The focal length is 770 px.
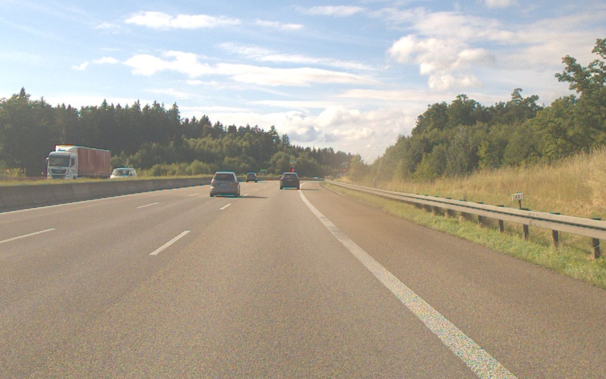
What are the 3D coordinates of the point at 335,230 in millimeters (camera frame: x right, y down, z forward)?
(855, 1025, 20446)

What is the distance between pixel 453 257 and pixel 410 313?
599 centimetres

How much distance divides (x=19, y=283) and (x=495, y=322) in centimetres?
611

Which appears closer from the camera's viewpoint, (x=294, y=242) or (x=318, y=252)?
(x=318, y=252)

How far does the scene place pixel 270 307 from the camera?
28.1ft

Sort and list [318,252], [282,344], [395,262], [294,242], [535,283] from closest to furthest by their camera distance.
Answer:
[282,344], [535,283], [395,262], [318,252], [294,242]

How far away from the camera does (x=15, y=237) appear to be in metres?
17.1

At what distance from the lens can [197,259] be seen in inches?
529

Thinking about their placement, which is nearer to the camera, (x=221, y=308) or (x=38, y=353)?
(x=38, y=353)

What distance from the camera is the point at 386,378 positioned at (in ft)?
19.0

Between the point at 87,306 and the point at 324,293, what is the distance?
298 centimetres

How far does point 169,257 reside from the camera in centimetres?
1370

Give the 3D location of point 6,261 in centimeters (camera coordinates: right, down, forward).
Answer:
(-489, 114, 1264)

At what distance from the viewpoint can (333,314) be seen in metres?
8.39

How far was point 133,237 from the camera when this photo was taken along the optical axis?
17741mm

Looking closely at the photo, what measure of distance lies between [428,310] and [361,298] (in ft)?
3.37

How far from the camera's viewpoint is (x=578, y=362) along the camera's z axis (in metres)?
6.41

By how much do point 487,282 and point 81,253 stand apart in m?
7.37

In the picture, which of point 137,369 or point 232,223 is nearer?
point 137,369

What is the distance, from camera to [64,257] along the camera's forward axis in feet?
44.1

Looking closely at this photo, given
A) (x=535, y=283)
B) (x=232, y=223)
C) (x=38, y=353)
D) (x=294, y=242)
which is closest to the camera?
(x=38, y=353)

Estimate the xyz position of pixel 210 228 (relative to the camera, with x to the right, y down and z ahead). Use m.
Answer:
(-2.51, 1.01, 20.78)

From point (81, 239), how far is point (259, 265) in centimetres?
625
